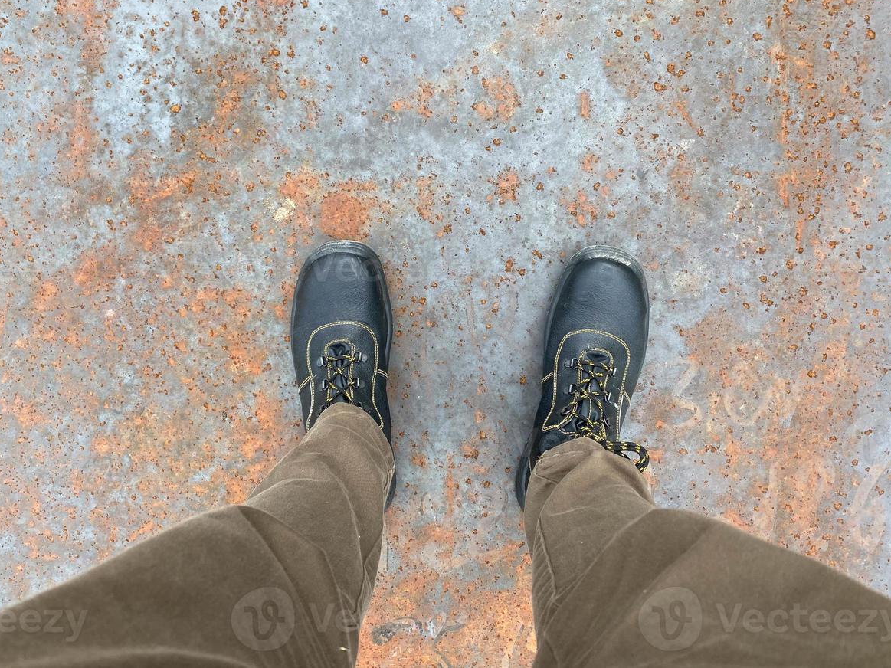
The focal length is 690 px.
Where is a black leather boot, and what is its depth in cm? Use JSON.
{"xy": [342, 332], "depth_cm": 73.4}
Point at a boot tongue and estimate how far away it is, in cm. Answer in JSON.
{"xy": [588, 404], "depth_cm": 72.0}
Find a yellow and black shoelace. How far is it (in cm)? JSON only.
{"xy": [595, 410], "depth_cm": 71.7}
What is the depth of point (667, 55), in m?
0.713
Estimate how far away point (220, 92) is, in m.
0.716
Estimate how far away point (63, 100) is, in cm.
71.6
